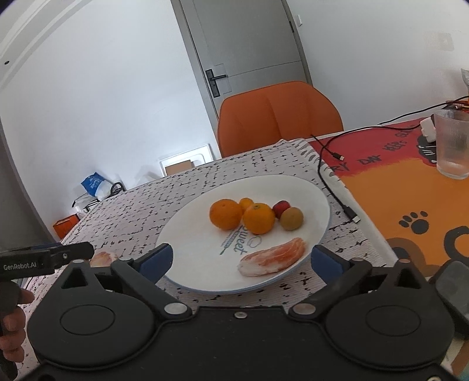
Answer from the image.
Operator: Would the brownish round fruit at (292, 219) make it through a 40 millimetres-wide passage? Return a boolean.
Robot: True
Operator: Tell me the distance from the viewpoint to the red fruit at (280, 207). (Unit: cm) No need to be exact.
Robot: 26 centimetres.
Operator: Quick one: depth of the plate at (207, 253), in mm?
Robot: 255 millimetres.
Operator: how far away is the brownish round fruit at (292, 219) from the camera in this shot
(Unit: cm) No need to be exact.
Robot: 24 centimetres.
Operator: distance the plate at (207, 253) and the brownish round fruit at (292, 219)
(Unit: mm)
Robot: 108 millimetres.
